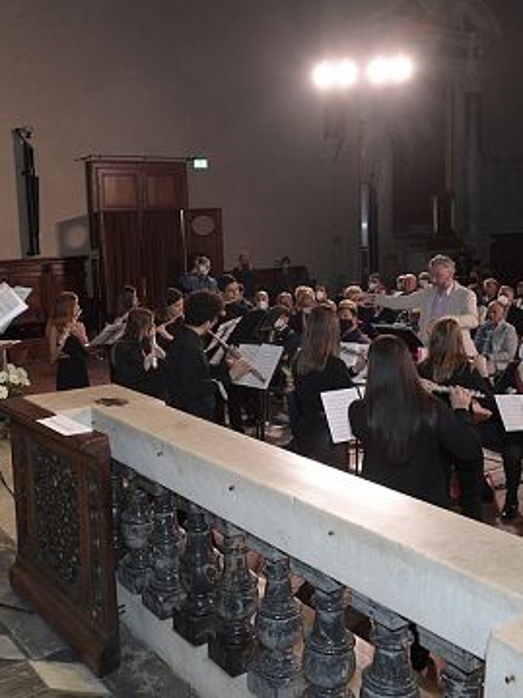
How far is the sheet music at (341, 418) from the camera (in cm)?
437.9
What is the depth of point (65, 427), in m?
3.186
